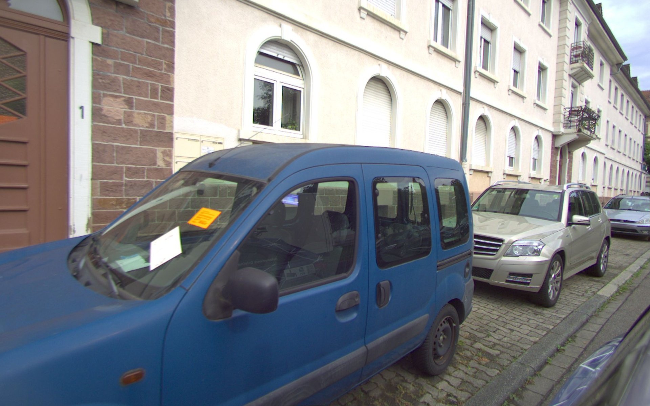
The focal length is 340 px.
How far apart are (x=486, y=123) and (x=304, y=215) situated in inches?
444

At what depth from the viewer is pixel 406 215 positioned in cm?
264

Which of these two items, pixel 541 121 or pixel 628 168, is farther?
pixel 628 168

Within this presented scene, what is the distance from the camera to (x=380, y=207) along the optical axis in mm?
2094

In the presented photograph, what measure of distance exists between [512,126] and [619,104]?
21.2m

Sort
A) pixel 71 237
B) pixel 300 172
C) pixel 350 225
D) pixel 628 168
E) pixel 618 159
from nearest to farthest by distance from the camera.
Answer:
pixel 300 172
pixel 71 237
pixel 350 225
pixel 618 159
pixel 628 168

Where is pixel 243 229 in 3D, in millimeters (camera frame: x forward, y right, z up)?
(3000, -692, -258)

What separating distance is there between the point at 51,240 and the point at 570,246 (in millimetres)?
5673

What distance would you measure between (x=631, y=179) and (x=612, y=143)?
1008 centimetres

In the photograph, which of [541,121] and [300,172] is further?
[541,121]

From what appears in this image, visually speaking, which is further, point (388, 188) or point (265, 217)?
point (265, 217)

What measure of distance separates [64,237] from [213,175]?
114 centimetres

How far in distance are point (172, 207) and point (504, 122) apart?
1297 centimetres

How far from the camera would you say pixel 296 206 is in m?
2.63

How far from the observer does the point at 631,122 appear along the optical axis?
2990 cm

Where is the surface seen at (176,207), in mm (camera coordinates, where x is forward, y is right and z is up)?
(1814, -779, -42)

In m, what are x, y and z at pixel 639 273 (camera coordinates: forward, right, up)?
(6.48, 6.14, -1.38)

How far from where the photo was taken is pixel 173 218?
5.64 feet

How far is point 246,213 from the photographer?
309 cm

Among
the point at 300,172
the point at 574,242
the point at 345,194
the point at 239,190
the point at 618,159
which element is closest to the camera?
the point at 300,172

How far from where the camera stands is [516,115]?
12.7 metres

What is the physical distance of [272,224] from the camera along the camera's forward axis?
2.77 metres

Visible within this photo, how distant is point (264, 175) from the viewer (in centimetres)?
168
